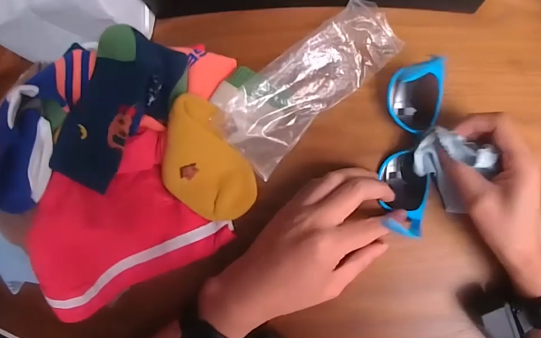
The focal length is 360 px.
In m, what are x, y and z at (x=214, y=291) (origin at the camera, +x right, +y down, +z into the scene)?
(-0.049, 0.095, 0.268)

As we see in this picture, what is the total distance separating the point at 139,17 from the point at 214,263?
244mm

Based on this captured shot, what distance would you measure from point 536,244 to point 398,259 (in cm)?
12.3

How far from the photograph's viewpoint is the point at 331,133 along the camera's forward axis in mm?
311

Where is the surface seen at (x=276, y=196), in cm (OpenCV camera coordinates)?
(0.5, 2.4, 31.5)

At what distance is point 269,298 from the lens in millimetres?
253

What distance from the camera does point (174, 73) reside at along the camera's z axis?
11.35 inches

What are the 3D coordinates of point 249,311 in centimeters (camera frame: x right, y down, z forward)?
(-2.1, 10.7, 25.5)

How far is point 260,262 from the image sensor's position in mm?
258

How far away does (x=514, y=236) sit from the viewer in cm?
21.7

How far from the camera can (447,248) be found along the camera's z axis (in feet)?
0.934

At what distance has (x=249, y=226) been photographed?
31.3cm

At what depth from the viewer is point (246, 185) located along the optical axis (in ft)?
1.018

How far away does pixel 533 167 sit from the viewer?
21.0cm
